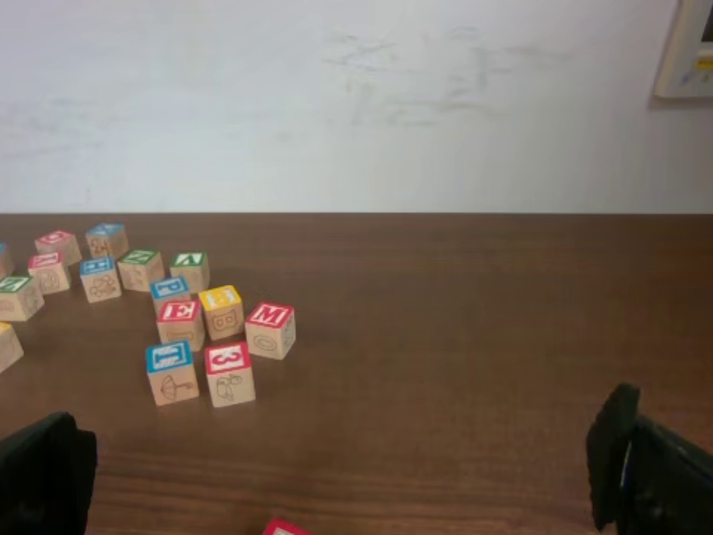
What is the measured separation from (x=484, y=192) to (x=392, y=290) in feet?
0.765

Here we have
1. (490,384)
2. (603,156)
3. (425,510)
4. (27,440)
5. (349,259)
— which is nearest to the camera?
(27,440)

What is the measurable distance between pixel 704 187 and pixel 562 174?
0.177m

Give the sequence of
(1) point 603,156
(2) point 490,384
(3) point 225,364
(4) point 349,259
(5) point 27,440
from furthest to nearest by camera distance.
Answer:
1. (1) point 603,156
2. (4) point 349,259
3. (2) point 490,384
4. (3) point 225,364
5. (5) point 27,440

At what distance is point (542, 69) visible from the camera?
1.817 ft

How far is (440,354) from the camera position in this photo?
15.28 inches

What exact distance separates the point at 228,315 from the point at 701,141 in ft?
1.912

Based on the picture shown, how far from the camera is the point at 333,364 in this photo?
1.226 feet

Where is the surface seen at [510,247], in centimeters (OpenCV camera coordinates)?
(17.0, -2.2, 55.4)

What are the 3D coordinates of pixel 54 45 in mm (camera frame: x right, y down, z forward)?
(-351, -259, 527)

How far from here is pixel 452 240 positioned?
1.874 feet

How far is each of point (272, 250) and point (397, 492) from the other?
0.322 m

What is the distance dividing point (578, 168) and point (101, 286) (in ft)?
1.833

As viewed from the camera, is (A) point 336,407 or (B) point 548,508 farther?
(A) point 336,407

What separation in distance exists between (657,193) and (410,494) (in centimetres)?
53.8

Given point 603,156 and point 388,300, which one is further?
point 603,156

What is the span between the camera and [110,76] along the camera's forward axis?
21.52 inches

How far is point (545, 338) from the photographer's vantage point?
16.11 inches

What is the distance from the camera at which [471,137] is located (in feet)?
1.938

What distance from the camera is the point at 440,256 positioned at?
0.533 metres

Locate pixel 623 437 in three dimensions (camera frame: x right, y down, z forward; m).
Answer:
(0.046, 0.029, 0.087)

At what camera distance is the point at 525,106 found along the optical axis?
57.3cm

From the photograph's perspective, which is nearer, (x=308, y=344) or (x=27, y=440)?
(x=27, y=440)
